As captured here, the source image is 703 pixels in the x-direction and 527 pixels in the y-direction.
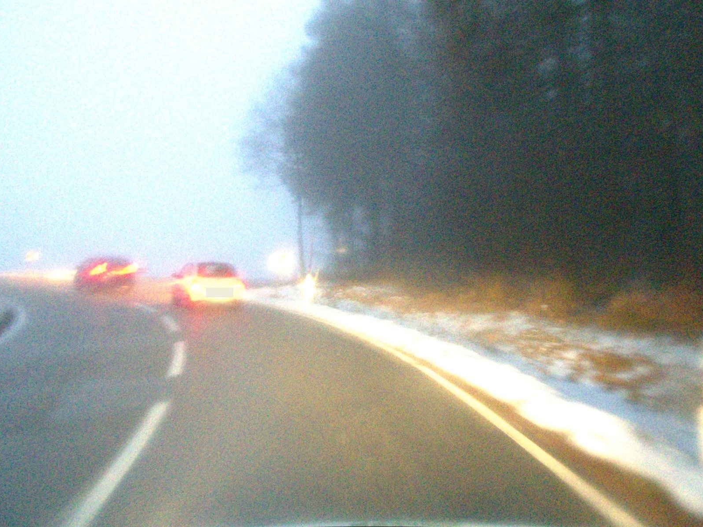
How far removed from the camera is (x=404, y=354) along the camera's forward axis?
11057mm

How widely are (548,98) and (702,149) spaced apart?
20.1 ft

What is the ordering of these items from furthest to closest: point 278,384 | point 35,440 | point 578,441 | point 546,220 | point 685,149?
point 546,220, point 685,149, point 278,384, point 35,440, point 578,441

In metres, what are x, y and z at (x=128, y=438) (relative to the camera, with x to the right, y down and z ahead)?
(-1.98, 1.48, 6.37)

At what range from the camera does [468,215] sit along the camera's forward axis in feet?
72.9

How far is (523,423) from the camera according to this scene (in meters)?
6.58

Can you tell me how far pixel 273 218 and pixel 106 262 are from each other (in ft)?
31.4

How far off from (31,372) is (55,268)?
130 feet

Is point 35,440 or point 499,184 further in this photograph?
point 499,184

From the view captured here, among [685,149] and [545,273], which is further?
[545,273]

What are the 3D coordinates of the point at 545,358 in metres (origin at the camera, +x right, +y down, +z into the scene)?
(3.37, 1.58, 12.27)

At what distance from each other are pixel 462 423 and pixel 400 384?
197cm

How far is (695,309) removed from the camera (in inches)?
460

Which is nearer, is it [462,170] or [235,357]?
[235,357]

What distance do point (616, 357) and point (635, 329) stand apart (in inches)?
82.1

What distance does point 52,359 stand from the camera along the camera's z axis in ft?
37.7

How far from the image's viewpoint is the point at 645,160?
14014 mm

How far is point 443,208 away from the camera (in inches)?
903

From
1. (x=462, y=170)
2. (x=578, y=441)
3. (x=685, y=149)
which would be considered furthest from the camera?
(x=462, y=170)

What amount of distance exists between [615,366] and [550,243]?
8.00m

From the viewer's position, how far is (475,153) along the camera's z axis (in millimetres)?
20762

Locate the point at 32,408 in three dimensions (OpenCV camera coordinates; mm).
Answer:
(-3413, 1477, 7696)

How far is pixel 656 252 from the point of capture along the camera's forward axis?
12755mm
